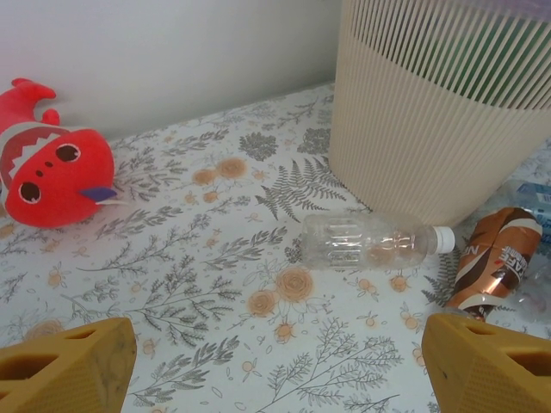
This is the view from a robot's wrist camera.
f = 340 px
Query: Tell me the distance from the viewpoint to the white cap at (444, 240).
Result: Approximately 36.3 centimetres.
Query: Please verify whether the lens is less than 5.5 centimetres from the point at (453, 329). (Y/N)
Result: N.
Query: Is the point at (320, 390) nearer to the point the photo was taken from than the point at (66, 223)? (Y/N)
Result: Y.
Query: depth of the point at (40, 305)
Result: Approximately 35.9 centimetres.
Query: Estimate the distance from the camera to the point at (175, 319).
Result: Approximately 35.2 centimetres.
Query: Estimate the camera's range to the point at (246, 312).
Result: Approximately 35.7 centimetres.
Query: Say the depth of the point at (362, 366).
Result: Approximately 32.5 centimetres.
